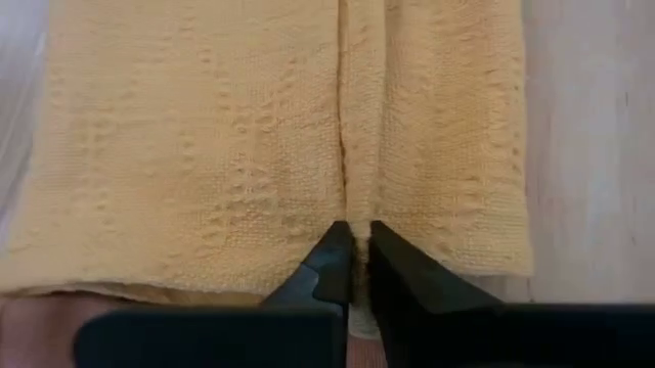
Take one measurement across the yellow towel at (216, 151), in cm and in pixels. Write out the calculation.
Real size ≈ 18.3 cm
Endpoints: (34, 151), (522, 151)
Size in pixels = 522 − 34 = 488 px
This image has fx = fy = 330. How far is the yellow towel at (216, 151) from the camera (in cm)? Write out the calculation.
Distance from the camera = focal length × real size / size in pixels = 330 × 18.3 / 488 = 12.4 cm
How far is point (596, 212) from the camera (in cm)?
12.9
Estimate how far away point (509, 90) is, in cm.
12.9
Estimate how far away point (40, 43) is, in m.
0.156
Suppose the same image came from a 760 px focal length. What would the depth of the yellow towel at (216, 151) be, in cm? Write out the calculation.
Distance from the camera = focal length × real size / size in pixels = 760 × 18.3 / 488 = 28.5 cm
